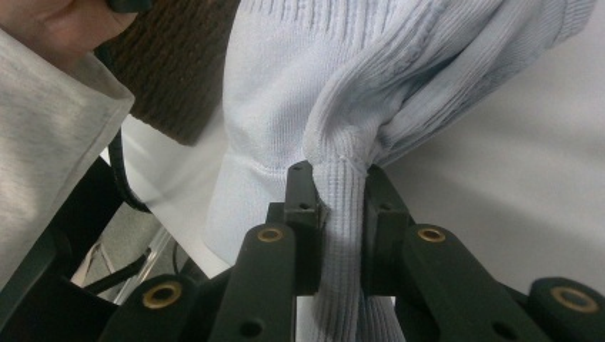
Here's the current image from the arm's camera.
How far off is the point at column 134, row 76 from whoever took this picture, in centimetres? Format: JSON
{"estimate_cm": 27.8}
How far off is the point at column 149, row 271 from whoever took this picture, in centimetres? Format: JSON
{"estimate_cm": 124.8}
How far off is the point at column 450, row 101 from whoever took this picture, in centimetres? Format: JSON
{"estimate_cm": 9.4}
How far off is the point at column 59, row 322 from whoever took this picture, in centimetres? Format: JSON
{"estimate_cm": 37.2}
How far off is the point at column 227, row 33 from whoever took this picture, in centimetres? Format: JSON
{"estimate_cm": 32.2}
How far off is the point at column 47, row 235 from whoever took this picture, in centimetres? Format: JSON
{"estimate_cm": 38.2}
